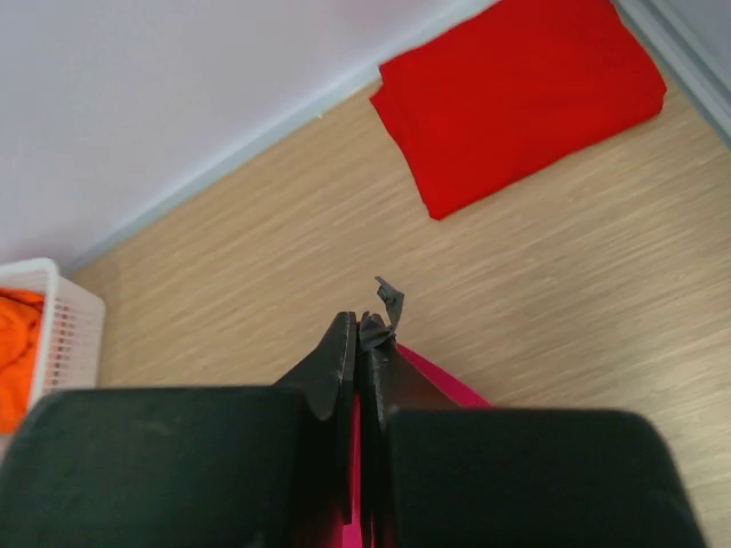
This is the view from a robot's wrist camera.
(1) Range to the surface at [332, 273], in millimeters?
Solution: 513
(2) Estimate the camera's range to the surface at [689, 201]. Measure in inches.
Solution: 15.2
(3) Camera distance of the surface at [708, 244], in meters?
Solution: 0.372
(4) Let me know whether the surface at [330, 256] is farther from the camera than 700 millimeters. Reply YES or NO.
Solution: NO
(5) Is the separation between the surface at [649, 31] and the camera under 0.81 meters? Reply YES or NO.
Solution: YES
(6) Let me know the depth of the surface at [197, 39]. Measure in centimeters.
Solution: 47.3
